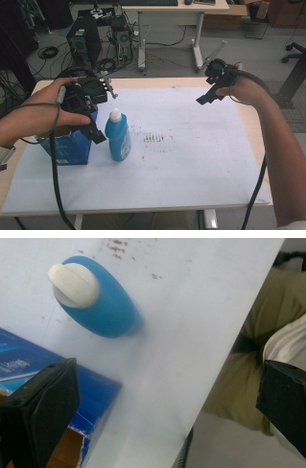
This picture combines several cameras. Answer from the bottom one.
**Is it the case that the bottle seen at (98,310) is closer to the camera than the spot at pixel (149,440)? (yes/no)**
yes

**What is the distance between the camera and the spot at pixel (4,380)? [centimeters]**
~20.4 centimeters

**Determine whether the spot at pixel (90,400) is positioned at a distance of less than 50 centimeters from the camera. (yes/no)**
yes

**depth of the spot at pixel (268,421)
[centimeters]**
~45.7 centimeters

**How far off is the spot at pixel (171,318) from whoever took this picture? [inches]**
~13.5 inches

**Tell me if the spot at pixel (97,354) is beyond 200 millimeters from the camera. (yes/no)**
yes

